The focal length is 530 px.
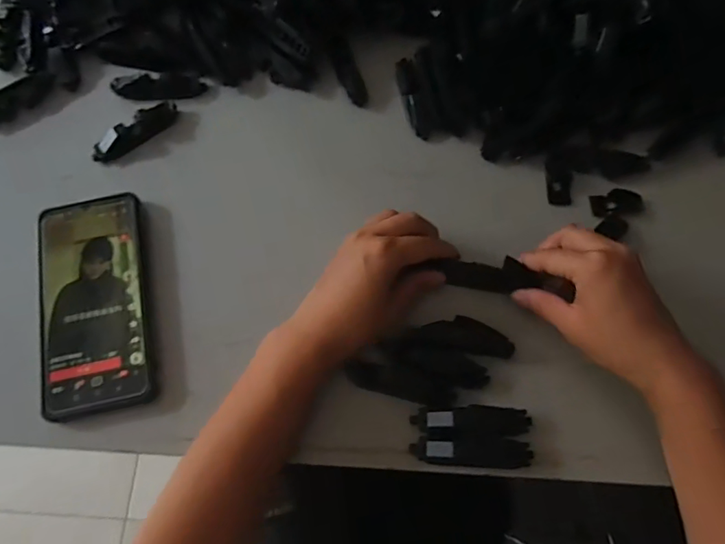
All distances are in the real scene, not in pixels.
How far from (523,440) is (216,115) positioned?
1.204 feet

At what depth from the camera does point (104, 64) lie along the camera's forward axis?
19.33 inches

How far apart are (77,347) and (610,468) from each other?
0.389m

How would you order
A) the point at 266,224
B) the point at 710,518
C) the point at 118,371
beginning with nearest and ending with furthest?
the point at 710,518
the point at 118,371
the point at 266,224

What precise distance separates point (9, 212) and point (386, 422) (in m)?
0.343

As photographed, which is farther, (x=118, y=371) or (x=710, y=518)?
(x=118, y=371)

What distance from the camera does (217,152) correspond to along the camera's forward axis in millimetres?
450

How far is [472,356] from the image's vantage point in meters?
0.386

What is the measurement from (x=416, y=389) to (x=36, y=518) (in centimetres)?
102.7

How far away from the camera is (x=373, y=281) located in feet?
1.157

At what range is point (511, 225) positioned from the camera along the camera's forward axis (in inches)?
16.89

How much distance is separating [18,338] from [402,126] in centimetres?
34.7

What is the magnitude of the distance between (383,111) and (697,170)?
0.275 meters

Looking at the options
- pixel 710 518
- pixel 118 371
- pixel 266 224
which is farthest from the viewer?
pixel 266 224

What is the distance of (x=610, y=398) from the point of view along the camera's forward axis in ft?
1.229

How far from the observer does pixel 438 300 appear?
0.392 m

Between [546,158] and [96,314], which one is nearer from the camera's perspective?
[96,314]

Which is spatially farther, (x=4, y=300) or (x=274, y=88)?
(x=274, y=88)

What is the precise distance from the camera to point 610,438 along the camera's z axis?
1.208 ft

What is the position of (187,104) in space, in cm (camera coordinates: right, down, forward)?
(-15.7, -14.9, 46.9)

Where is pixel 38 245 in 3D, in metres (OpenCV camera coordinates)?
(-0.256, -0.021, 0.415)

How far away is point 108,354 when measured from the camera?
1.257 ft

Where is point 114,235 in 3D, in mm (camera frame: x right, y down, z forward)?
(-195, -28, 414)
